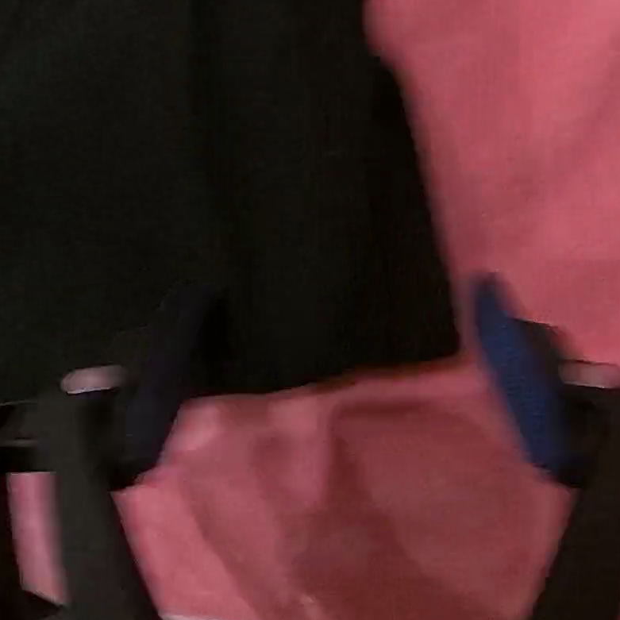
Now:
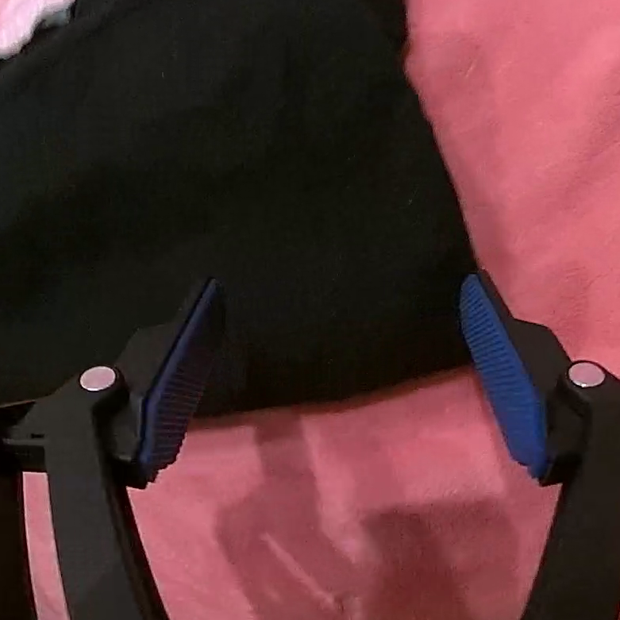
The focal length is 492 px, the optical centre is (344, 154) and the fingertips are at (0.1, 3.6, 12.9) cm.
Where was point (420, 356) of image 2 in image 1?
[408, 342]
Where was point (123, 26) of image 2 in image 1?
out of view
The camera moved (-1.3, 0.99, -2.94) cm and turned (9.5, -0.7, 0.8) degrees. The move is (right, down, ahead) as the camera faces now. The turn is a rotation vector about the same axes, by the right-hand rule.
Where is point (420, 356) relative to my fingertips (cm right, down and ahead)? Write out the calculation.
Match in image 1: (408, 342)
Lens distortion: noticeable, but triangulation still works here
With the camera's turn undone = (408, 342) rotated by (-9.5, 0.7, -0.8) degrees = (423, 442)
Shift in y = 442 - 356 = 86 px
Pixels from centre = 442 - 154 = 288 px
Depth = (focal length * move down - pixels from centre * move ahead) / shift = (492 * 0.99 - 288 * (-2.94)) / 86 = (487.08 - (-846.72)) / 86 = 1333.8 / 86 = 15.5 cm
Right of the camera: about 2.6 cm
Down from the camera: about 6.9 cm
Offset = (right, down, depth) - fingertips = (2.6, 6.9, 15.5) - (0.1, 3.6, 12.9) = (2.5, 3.3, 2.6) cm
Between the fingers? no
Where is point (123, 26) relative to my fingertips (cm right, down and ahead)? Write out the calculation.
Match in image 1: out of view, so can't triangulate
Depth by eye: about 21.3 cm
Right of the camera: about -10.6 cm
Down from the camera: about -6.1 cm
Offset = (right, down, depth) - fingertips = (-10.6, -6.1, 21.3) - (0.1, 3.6, 12.9) = (-10.7, -9.7, 8.4) cm
Between the fingers? no
